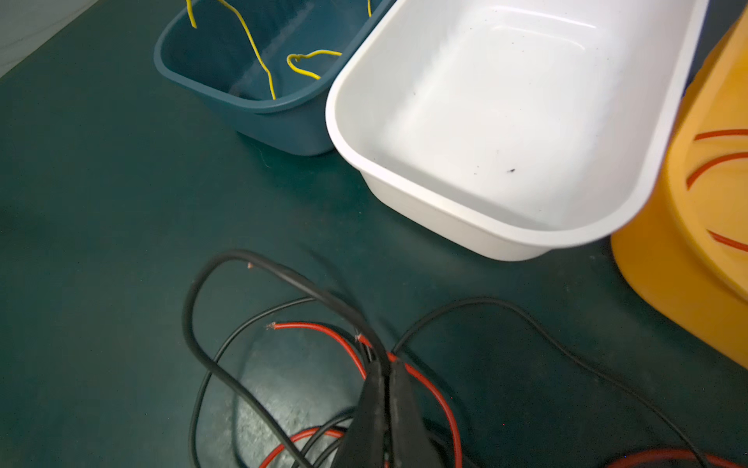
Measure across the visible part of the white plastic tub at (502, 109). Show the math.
Physical size ≈ 16.1 cm
Edges: (328, 130), (670, 130)
Size in pixels = 670 - 328 = 342 px
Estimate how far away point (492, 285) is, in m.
0.165
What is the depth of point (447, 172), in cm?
19.8
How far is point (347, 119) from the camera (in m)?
0.160
